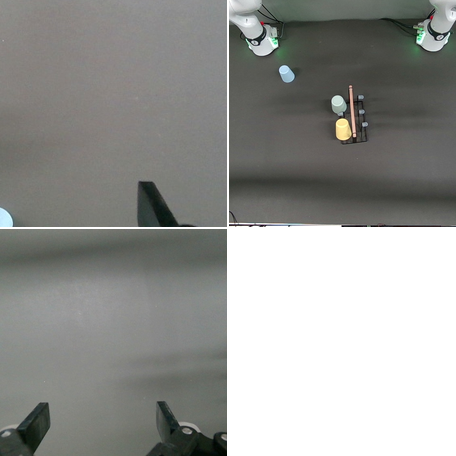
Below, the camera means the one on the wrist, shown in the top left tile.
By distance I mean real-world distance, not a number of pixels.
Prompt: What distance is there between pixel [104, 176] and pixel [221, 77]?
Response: 29.2 centimeters

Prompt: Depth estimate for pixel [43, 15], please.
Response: 53.3 centimeters

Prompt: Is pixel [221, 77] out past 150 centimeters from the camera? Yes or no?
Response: no

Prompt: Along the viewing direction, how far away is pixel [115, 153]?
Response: 63.2 centimeters

